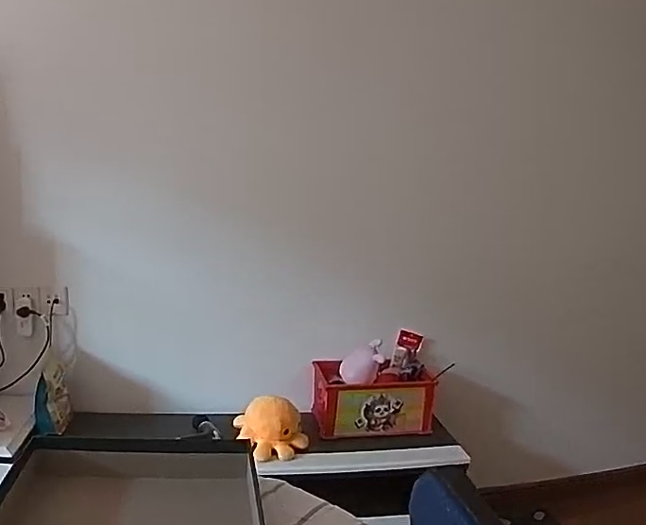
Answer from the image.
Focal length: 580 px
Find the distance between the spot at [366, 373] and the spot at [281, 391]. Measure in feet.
1.0 feet.
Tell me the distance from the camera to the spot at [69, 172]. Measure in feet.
5.1 feet.
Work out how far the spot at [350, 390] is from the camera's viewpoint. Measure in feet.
5.1 feet.
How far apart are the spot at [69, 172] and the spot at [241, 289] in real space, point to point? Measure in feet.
2.0 feet.
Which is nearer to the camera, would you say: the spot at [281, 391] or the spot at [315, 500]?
The spot at [315, 500].
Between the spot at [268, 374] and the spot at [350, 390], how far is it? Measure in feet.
1.0 feet.
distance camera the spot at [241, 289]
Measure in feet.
5.5 feet.
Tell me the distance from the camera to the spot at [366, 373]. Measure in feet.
5.3 feet.
